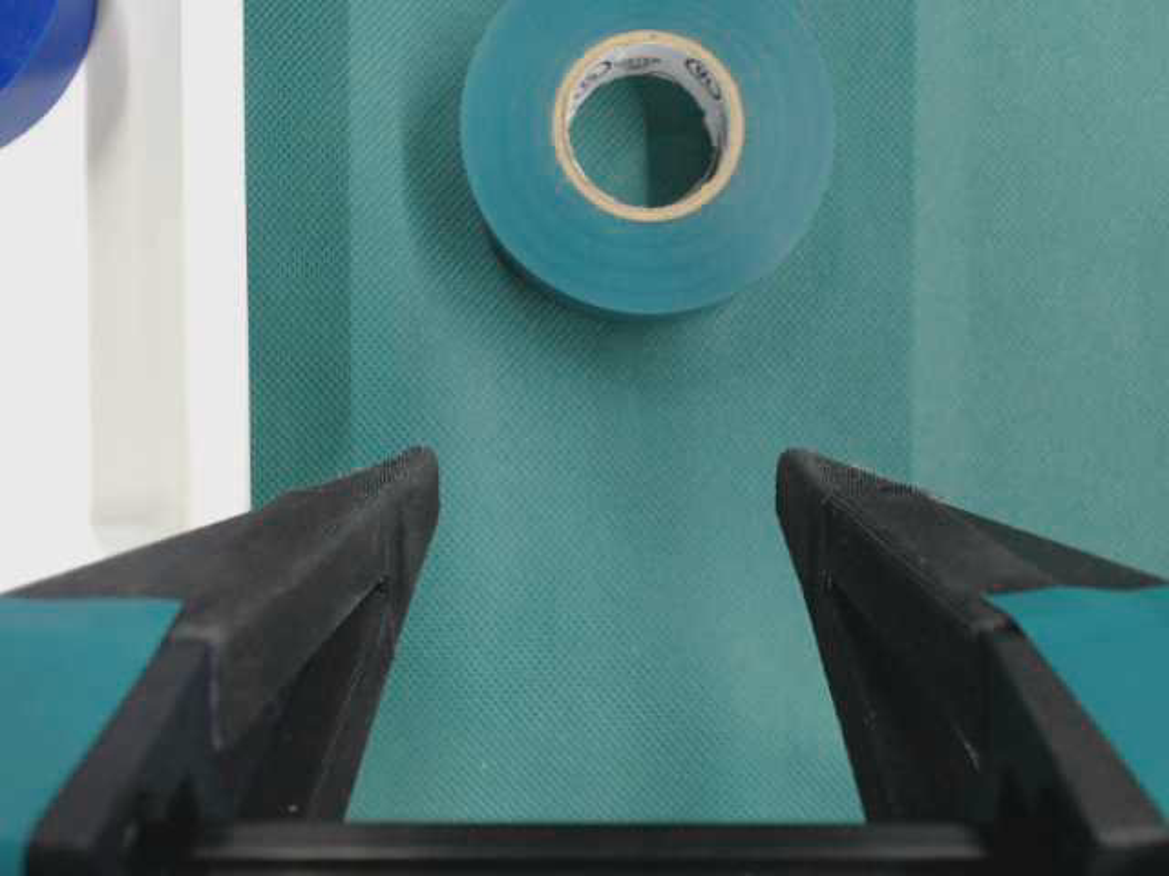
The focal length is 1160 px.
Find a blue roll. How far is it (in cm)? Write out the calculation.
Position in the image: (744, 55)
Edge pixels: (464, 158), (831, 158)
Size in the image = 831 − 464 = 367 px
Real size ≈ 7.1 cm
Depth = focal length × real size / size in the image = 1160 × 7.1 / 367 = 22.4 cm
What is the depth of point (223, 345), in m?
0.196
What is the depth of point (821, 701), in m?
0.237
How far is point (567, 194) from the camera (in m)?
0.222
